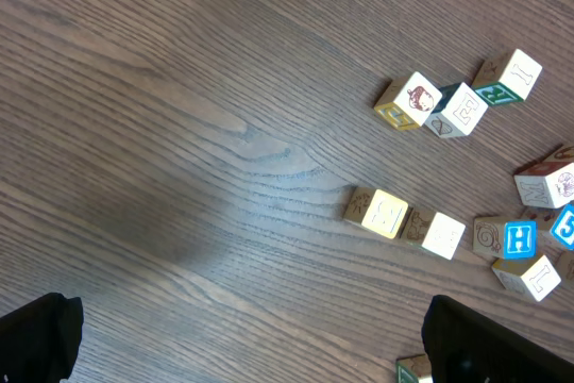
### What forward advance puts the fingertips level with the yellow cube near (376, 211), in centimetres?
roughly 15.8 centimetres

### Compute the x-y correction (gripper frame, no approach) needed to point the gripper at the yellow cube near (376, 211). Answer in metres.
0.104 metres right; 0.055 metres down

